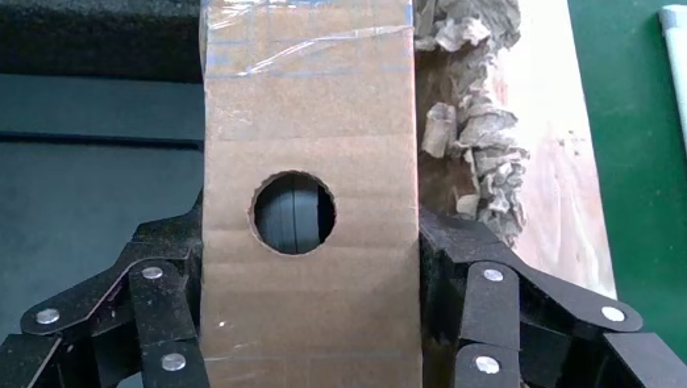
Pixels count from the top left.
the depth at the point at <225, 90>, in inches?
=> 5.3 in
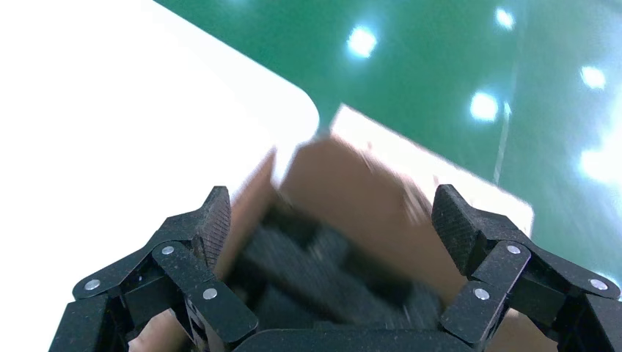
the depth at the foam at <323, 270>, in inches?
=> 15.1 in
